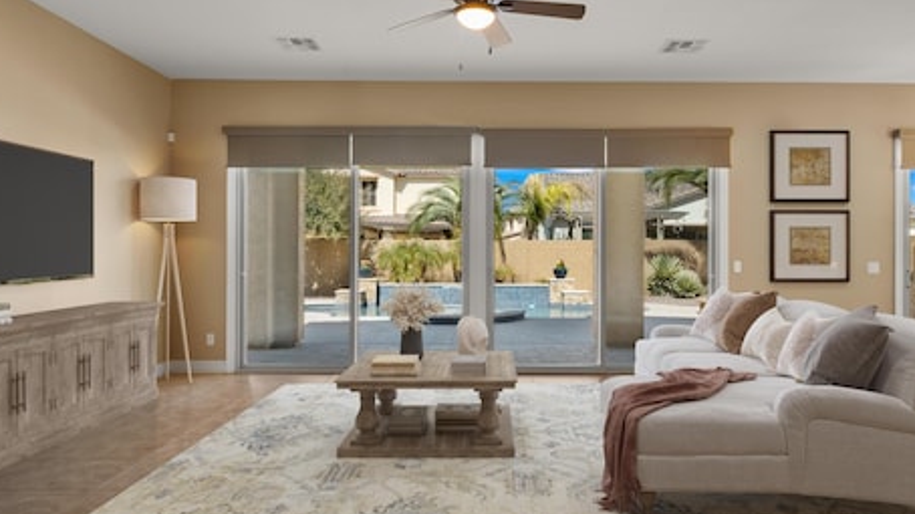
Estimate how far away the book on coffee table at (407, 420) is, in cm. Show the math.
Endpoints: (386, 423), (428, 423)
Real size ≈ 25.8 cm
Size in the image = 428 − 386 = 42 px
Focal length ≈ 720 px
Depth = focal length × real size ÷ size in the image = 720 × 25.8 ÷ 42 = 442.3 cm
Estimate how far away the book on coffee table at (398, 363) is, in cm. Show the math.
Endpoints: (370, 365), (420, 365)
Real size ≈ 28.5 cm
Size in the image = 420 − 370 = 50 px
Depth = focal length × real size ÷ size in the image = 720 × 28.5 ÷ 50 = 410.4 cm
